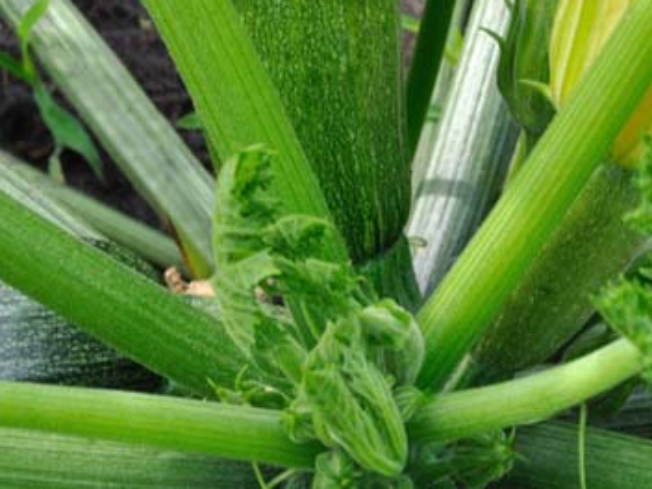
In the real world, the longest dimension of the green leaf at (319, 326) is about 8.6 cm.
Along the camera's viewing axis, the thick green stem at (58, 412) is 58.0 cm out.
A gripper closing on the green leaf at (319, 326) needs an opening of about 4.3 cm.
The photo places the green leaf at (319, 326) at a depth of 64.3 cm.
